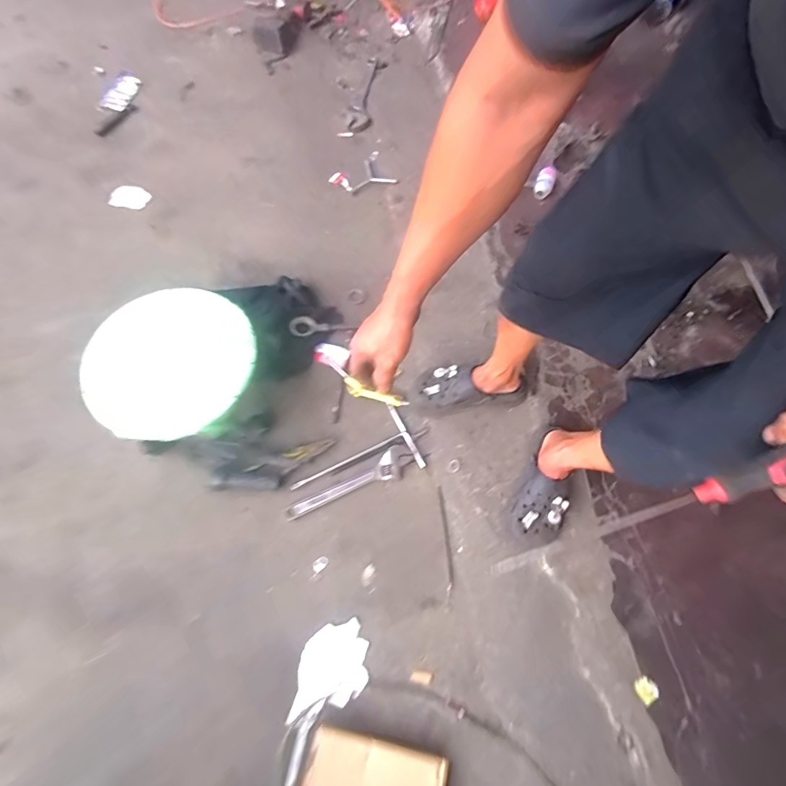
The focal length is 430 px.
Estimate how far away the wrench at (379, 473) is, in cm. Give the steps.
Opposite edges: (289, 521), (410, 450)
Physical size parallel to the image plane ≈ 28.7 cm
Apparent size = √((410 - 289)² + (521 - 450)²) = 140 px
Distance = focal length × physical size / apparent size = 430 × 28.7 / 140 = 88.2 cm
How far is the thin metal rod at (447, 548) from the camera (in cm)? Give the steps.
Opposite edges: (440, 486), (450, 596)
Physical size parallel to the image plane ≈ 21.9 cm
Apparent size = √((450 - 440)² + (596 - 486)²) = 110 px
Distance = focal length × physical size / apparent size = 430 × 21.9 / 110 = 85.6 cm
